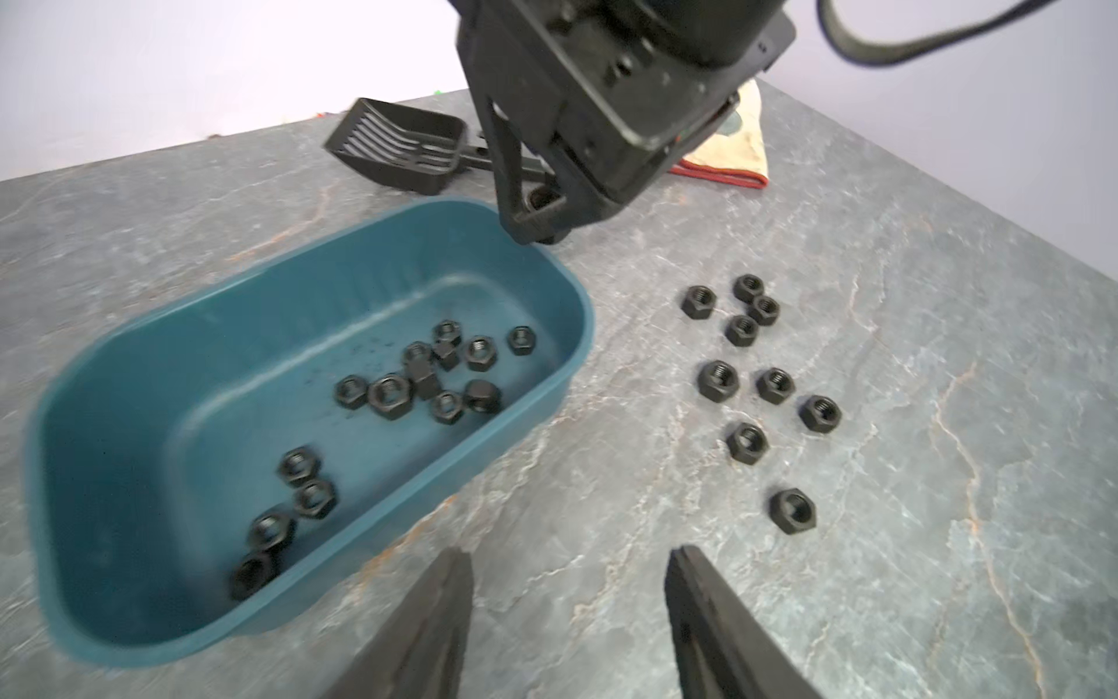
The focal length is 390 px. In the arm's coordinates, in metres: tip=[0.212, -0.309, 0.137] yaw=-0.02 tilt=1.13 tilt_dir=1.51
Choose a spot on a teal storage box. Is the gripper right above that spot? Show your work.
Teal storage box: at (165, 426)
Where the gripper would land: (545, 618)
Error right in the image ≈ -0.219 m
Error up in the image ≈ 0.086 m
Image right, in the arm's axes = (cos(yaw), sin(yaw)) = (cos(-0.02), sin(-0.02)) = (1.000, -0.020)
Image up, in the arm's axes = (-sin(yaw), cos(yaw)) = (0.020, 1.000)
Move = error right × image right + error up × image up = -0.219 × (1.000, -0.020) + 0.086 × (0.020, 1.000) = (-0.217, 0.090) m
Target = tip + move = (0.212, -0.309) + (-0.217, 0.090) = (-0.005, -0.219) m
Length of the move = √((-0.217)² + 0.090²) = 0.235 m
Lined up (within 0.02 m)? 0.235 ≥ 0.02, so no
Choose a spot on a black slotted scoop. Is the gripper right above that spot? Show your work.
Black slotted scoop: at (402, 144)
Where the gripper would land: (545, 618)
Error right in the image ≈ -0.160 m
Error up in the image ≈ 0.392 m
Image right, in the arm's axes = (cos(yaw), sin(yaw)) = (cos(-0.02), sin(-0.02)) = (1.000, -0.020)
Image up, in the arm's axes = (-sin(yaw), cos(yaw)) = (0.020, 1.000)
Move = error right × image right + error up × image up = -0.160 × (1.000, -0.020) + 0.392 × (0.020, 1.000) = (-0.152, 0.395) m
Target = tip + move = (0.212, -0.309) + (-0.152, 0.395) = (0.060, 0.086) m
Length of the move = √((-0.152)² + 0.395²) = 0.423 m
Lined up (within 0.02 m)? 0.423 ≥ 0.02, so no
